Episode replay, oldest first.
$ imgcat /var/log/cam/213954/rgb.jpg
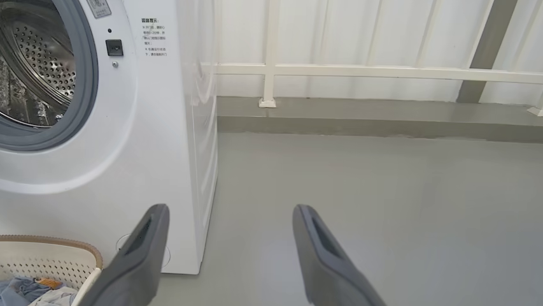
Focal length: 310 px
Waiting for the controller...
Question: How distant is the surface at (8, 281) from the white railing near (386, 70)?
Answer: Around 4.3 ft

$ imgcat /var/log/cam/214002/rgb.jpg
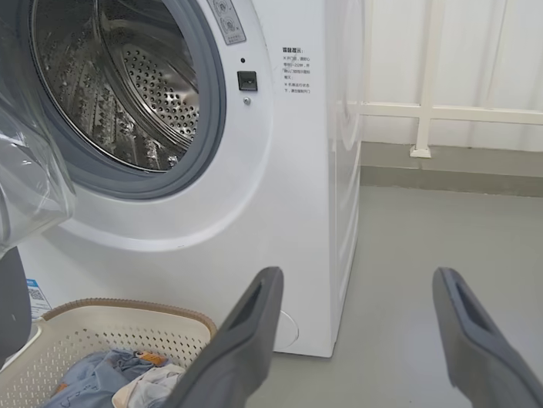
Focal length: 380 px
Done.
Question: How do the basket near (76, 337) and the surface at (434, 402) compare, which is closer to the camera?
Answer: The surface at (434, 402)

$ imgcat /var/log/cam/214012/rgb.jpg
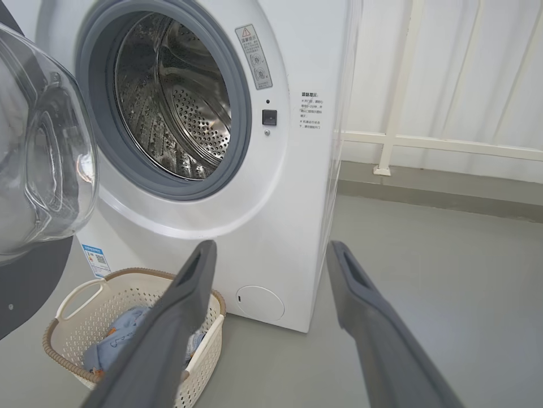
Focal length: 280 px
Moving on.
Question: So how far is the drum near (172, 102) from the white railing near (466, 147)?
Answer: Around 3.4 ft

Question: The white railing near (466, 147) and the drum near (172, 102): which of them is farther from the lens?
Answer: The white railing

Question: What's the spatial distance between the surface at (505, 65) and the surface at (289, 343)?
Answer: Around 3.9 ft

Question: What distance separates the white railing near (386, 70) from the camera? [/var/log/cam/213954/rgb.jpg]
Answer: Around 4.2 ft

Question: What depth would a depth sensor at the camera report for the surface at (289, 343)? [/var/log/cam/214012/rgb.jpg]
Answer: Around 1.9 ft

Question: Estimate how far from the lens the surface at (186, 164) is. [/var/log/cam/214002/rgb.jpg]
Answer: Around 1.7 ft

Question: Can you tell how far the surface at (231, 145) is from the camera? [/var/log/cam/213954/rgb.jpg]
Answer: Around 3.9 ft

